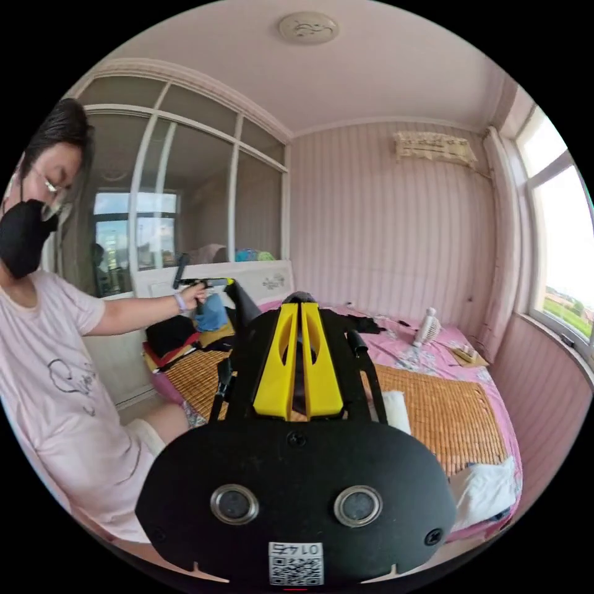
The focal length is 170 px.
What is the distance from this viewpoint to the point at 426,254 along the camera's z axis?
157.4 cm

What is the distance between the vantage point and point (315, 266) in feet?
7.78

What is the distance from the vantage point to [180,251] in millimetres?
1316

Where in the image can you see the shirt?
(244,306)

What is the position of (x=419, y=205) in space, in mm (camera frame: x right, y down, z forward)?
(1357, -1061, 1468)

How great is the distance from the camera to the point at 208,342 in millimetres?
1038

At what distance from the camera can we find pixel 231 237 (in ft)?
5.52

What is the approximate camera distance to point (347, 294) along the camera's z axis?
2.23m

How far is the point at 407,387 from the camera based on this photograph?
31.78 inches

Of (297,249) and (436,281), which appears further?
(297,249)

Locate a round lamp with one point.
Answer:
[308,26]

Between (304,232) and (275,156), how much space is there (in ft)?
3.98

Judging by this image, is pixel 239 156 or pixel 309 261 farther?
pixel 309 261

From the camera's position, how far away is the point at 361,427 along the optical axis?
0.04m

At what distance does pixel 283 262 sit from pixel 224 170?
1.39 m

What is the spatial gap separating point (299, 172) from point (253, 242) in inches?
49.88

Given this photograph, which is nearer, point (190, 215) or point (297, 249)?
point (190, 215)

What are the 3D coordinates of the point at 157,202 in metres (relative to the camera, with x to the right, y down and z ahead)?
(-1.151, -0.814, 1.001)

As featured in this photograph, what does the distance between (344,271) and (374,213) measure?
0.82 meters
